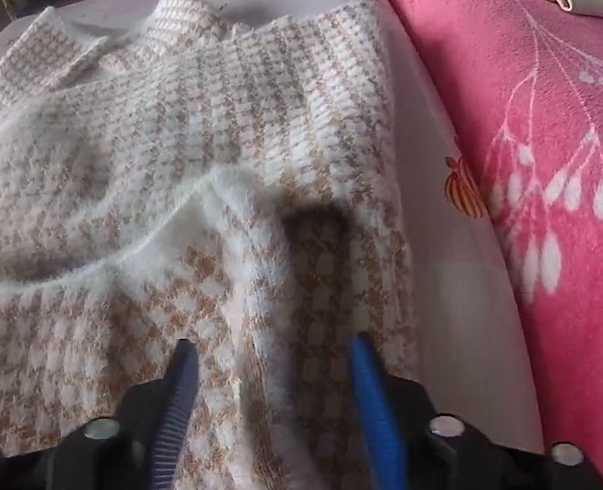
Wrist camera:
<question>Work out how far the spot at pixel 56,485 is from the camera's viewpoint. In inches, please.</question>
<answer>2.3 inches from the camera.</answer>
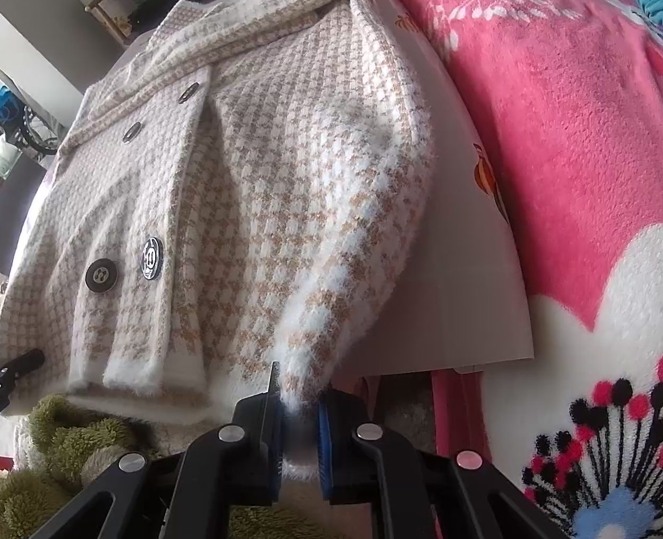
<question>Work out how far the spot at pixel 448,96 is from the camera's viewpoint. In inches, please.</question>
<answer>7.1 inches from the camera.</answer>
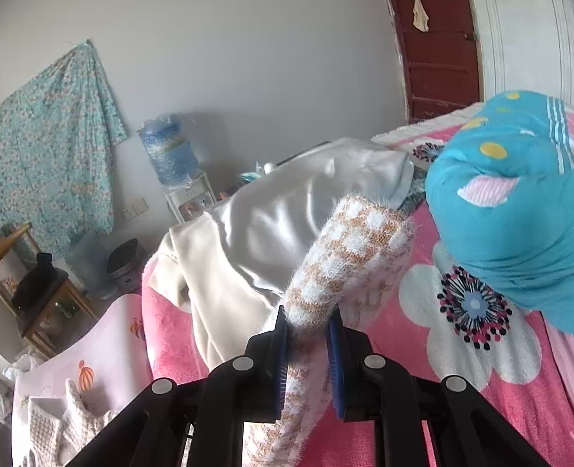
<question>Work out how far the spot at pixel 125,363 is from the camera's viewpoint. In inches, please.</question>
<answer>12.9 inches from the camera.</answer>
